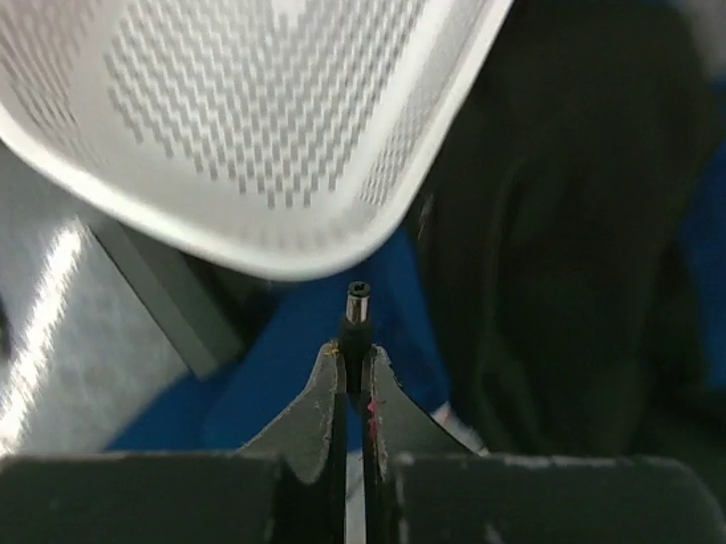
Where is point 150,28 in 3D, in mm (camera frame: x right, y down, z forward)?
(-143, -163, 350)

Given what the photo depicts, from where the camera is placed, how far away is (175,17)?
353 mm

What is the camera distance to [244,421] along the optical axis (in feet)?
0.966

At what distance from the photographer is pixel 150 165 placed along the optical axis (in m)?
0.354

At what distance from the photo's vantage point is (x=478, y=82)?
334mm

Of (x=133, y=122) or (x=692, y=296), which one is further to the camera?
(x=133, y=122)

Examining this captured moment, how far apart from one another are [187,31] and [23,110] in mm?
125

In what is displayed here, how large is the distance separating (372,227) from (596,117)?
13.5 cm

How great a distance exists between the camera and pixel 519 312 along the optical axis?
0.942 ft

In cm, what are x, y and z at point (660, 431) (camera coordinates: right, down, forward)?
(18.5, 10.0, 31.7)

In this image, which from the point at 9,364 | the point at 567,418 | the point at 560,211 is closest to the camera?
the point at 560,211

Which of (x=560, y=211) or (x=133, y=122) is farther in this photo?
(x=133, y=122)

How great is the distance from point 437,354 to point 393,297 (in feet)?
0.143

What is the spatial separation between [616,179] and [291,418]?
23.1cm

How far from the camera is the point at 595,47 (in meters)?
0.323

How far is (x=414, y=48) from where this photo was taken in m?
0.382

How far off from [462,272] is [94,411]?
0.875 feet

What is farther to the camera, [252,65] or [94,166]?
[252,65]

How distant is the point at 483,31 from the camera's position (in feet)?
1.044

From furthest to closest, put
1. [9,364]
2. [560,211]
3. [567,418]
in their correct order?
[9,364]
[567,418]
[560,211]

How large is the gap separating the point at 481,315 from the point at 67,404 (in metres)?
0.283

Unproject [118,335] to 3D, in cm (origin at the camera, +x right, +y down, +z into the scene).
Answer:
(-16.9, 4.4, 35.6)

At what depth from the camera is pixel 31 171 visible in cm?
34.7
